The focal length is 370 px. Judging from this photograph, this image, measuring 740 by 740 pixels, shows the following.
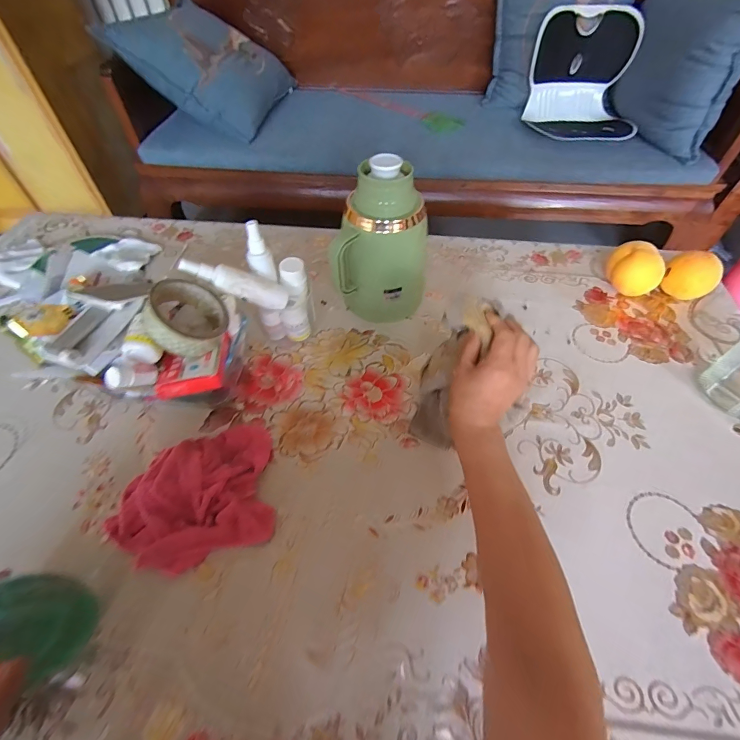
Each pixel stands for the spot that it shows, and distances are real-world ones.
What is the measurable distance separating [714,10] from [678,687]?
59.83 inches

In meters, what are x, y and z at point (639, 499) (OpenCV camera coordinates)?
(0.321, 0.154, 0.440)

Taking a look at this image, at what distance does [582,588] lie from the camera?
391 mm

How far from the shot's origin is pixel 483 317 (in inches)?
15.87

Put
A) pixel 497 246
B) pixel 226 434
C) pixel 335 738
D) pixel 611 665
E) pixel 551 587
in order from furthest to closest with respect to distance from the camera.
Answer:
pixel 497 246 > pixel 226 434 > pixel 611 665 > pixel 335 738 > pixel 551 587

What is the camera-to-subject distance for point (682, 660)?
13.77 inches

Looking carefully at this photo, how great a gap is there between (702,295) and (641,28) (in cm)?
119.4

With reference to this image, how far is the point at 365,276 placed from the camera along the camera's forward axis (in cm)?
56.9

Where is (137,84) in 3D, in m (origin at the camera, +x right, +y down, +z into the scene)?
(-0.747, -0.916, 1.187)

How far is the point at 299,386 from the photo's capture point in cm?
53.9

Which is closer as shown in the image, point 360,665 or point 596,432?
point 360,665

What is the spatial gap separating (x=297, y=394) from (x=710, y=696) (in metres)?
0.524

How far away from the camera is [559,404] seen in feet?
1.702

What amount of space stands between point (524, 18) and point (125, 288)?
5.242 ft

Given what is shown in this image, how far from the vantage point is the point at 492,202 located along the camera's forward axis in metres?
1.312

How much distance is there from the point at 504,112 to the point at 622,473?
5.066 feet

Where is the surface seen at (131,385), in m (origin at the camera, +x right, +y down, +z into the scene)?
(-0.269, 0.018, 0.418)

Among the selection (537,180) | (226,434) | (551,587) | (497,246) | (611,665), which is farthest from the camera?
(537,180)

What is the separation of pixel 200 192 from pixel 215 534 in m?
1.481

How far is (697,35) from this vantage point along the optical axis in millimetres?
1019

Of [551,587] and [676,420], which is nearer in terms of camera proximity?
[551,587]

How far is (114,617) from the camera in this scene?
0.366 meters

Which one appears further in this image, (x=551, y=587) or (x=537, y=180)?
(x=537, y=180)
